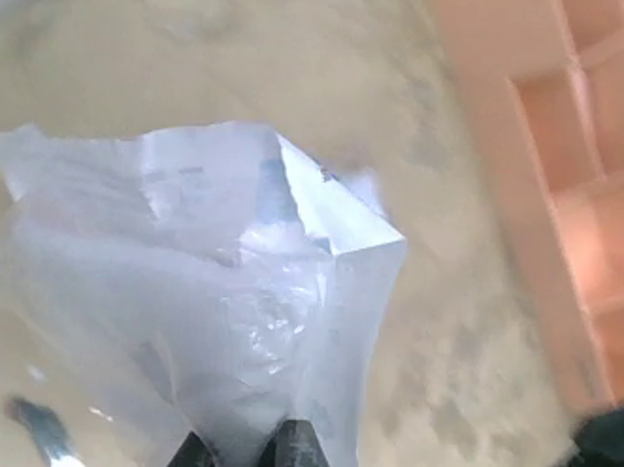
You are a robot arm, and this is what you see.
Which is more close to camera, the spot at pixel column 163, row 206 or the spot at pixel column 555, row 89? Return JSON.
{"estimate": "spot at pixel column 163, row 206"}
Of the spot at pixel column 49, row 275 and the spot at pixel column 157, row 102, which one is farther from the camera? Return JSON.
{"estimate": "spot at pixel column 157, row 102"}
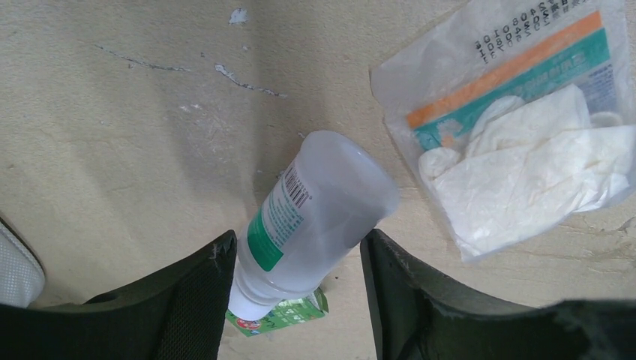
Which is more close to camera, the spot at pixel column 1, row 160 or the spot at pixel column 406, row 62? Return JSON.
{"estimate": "spot at pixel column 406, row 62"}
Of the spot at pixel column 436, row 228 and the spot at pixel column 475, row 31, which one is farther from the camera? Return JSON.
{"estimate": "spot at pixel column 436, row 228"}
